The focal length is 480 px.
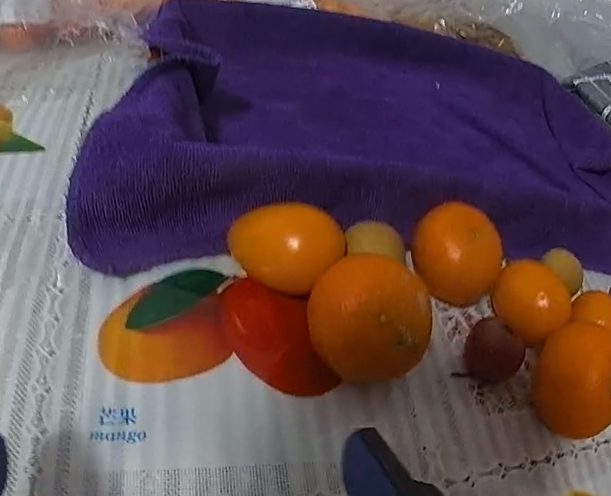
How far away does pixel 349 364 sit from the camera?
5.59 inches

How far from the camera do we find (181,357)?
0.480 feet

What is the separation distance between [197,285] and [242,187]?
0.127 ft

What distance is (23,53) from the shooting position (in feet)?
0.92

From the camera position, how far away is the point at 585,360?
143mm

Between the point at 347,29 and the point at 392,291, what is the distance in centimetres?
26.1

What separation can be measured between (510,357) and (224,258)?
113mm

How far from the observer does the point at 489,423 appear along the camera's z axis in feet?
0.52

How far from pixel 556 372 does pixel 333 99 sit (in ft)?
0.67

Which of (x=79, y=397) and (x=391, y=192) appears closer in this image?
(x=79, y=397)

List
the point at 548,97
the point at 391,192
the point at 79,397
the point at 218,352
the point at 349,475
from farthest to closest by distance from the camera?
the point at 548,97 → the point at 391,192 → the point at 218,352 → the point at 79,397 → the point at 349,475

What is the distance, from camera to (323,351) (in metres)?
0.14

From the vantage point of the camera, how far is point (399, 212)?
0.19m

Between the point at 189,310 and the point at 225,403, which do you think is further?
the point at 189,310

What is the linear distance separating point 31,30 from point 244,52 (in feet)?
0.49

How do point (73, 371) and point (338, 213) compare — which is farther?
point (338, 213)

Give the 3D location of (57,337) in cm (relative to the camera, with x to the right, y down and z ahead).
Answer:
(-8.0, 2.9, 13.9)

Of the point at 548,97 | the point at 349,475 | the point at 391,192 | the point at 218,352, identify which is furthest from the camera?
the point at 548,97

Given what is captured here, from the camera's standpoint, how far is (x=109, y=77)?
0.27m

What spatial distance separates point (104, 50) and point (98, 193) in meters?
0.19

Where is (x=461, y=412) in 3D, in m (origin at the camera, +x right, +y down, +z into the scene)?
(0.058, 0.055, 0.158)

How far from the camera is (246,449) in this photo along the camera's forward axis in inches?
5.11

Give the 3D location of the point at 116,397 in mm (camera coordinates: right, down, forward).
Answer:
(-55, 45, 131)
